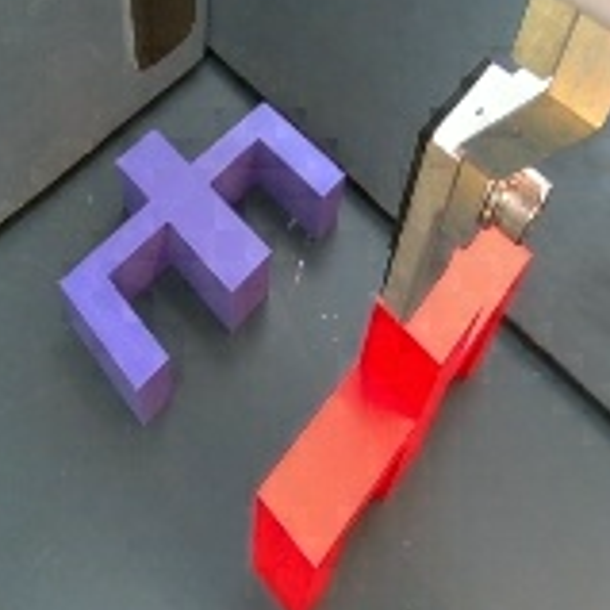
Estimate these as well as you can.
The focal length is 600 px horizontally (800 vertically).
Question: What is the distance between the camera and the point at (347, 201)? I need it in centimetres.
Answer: 38.8cm, roughly.

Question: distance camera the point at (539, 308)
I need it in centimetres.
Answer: 34.5cm, roughly.

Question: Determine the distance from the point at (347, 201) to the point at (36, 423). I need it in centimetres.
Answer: ~21.1cm

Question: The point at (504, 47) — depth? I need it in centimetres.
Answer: Roughly 34.9cm.

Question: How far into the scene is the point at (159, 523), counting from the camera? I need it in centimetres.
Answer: About 28.7cm from the camera.

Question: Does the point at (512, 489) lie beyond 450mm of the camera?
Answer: no

